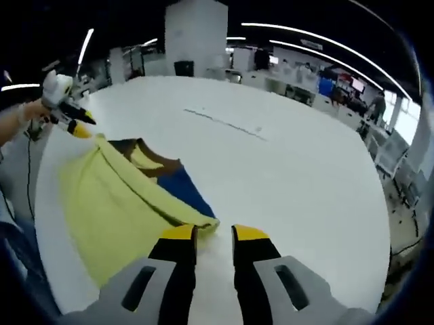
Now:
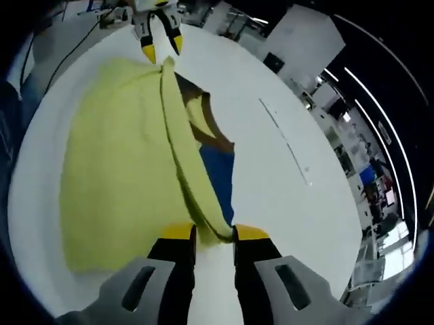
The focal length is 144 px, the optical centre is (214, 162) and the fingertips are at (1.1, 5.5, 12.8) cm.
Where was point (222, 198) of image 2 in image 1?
[194, 203]
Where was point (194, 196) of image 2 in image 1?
[172, 215]
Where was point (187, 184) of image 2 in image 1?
[161, 210]
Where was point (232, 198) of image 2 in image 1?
[203, 197]
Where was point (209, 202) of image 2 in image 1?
[185, 213]
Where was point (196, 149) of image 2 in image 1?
[154, 183]
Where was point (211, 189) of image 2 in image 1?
[180, 202]
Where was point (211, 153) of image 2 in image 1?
[167, 178]
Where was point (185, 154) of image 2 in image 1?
[148, 192]
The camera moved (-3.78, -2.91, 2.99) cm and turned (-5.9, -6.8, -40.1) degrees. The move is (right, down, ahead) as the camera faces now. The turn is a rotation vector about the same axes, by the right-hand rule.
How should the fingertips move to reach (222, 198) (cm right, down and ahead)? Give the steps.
Same point in image 1: (194, 203)
Lens distortion: small
With the camera's turn undone = (194, 203) rotated by (5.9, 6.8, 40.1) degrees = (194, 172)
Disparity in x = 194 - 222 = -28 px
Pixels from centre = 194 - 214 = -20 px
Depth = (focal length · move right - pixels from centre · move ahead) / disparity = (144 · (-3.78) - (-20) · 2.99) / (-28) = (-544.32 - (-59.8)) / (-28) = -484.52 / (-28) = 17.3 cm
Right of the camera = (x - centre x) · depth / focal length = (222 - 214) · 17.3 / 144 = 1.0 cm
Down from the camera = (y - centre y) · depth / focal length = (198 - 162) · 17.3 / 144 = 4.3 cm
From the fingertips = (right, down, depth) - fingertips = (1.0, 4.3, 17.3) - (1.1, 5.5, 12.8) = (-0.1, -1.2, 4.5) cm
Between the fingers? no
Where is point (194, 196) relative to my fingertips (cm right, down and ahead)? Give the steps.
Same point in image 1: (172, 215)
Lens distortion: small
With the camera's turn undone = (172, 215) rotated by (5.9, 6.8, 40.1) degrees = (172, 167)
Disparity in y = 167 - 196 = -29 px
Pixels from centre = 167 - 162 = 5 px
Depth = (focal length · move down - pixels from centre · move ahead) / disparity = (144 · (-2.91) - 5 · 2.99) / (-29) = (-419.04 - 14.95) / (-29) = -433.99 / (-29) = 15.0 cm
Right of the camera = (x - centre x) · depth / focal length = (194 - 214) · 15.0 / 144 = -2.1 cm
Down from the camera = (y - centre y) · depth / focal length = (196 - 162) · 15.0 / 144 = 3.5 cm
From the fingertips = (right, down, depth) - fingertips = (-2.1, 3.5, 15.0) - (1.1, 5.5, 12.8) = (-3.2, -2.0, 2.2) cm
Between the fingers? no
